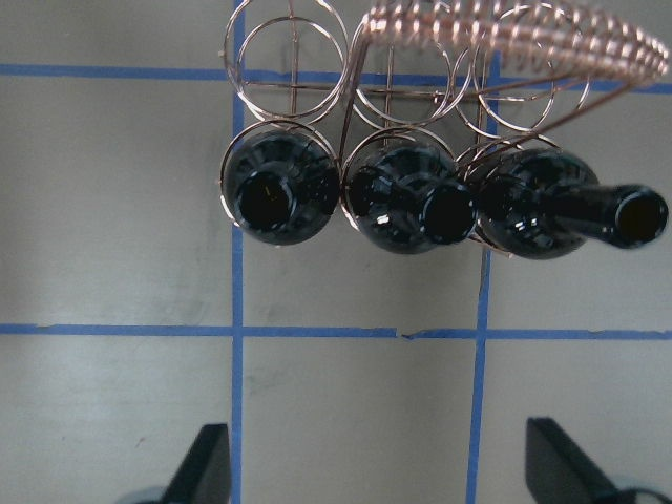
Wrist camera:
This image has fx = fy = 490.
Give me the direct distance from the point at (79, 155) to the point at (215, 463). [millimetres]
approximately 404 millimetres

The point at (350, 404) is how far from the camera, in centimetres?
approximately 47.9 centimetres

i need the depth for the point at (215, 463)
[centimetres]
approximately 12.7 centimetres

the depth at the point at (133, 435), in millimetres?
approximately 475 millimetres

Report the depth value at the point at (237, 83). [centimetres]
approximately 44.0 centimetres

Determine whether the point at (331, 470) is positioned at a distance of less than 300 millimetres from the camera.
nope

